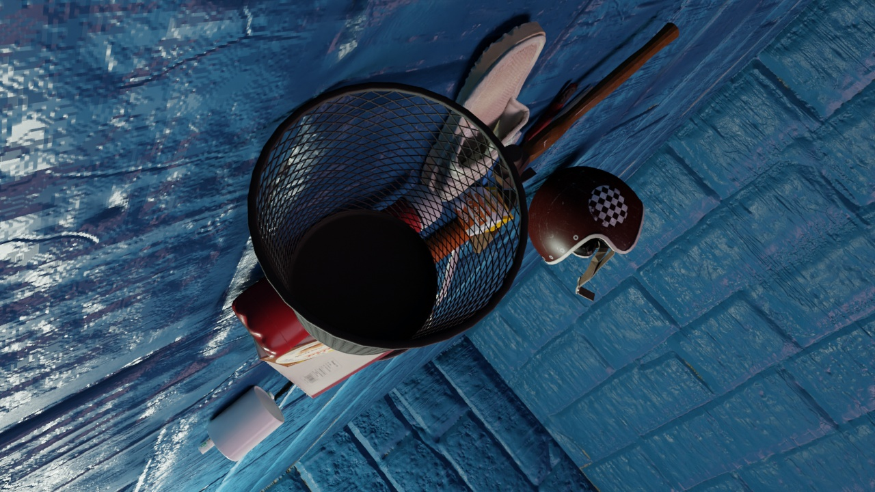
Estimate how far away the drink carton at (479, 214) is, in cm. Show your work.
Edge pixels: (457, 218), (502, 195)
Actual span across the view ≈ 7.4 cm
Span in the image = sqrt((502 - 457)^2 + (218 - 195)^2) = 51 px
Focal length ≈ 630 px
Depth = focal length * actual span / span in the image = 630 * 7.4 / 51 = 91.4 cm
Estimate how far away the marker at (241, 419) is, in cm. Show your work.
Edge pixels: (202, 453), (271, 394)
Actual span across the view ≈ 15.5 cm
Span in the image = sqrt((271 - 202)^2 + (453 - 394)^2) = 91 px
Depth = focal length * actual span / span in the image = 630 * 15.5 / 91 = 107.3 cm
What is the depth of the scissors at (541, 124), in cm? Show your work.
Edge pixels: (590, 85), (518, 172)
Actual span across the view ≈ 16.3 cm
Span in the image = sqrt((590 - 518)^2 + (172 - 85)^2) = 113 px
Depth = focal length * actual span / span in the image = 630 * 16.3 / 113 = 90.9 cm
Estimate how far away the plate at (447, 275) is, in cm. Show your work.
Edge pixels: (457, 247), (439, 304)
Actual span across the view ≈ 10.9 cm
Span in the image = sqrt((457 - 439)^2 + (304 - 247)^2) = 60 px
Depth = focal length * actual span / span in the image = 630 * 10.9 / 60 = 114.5 cm
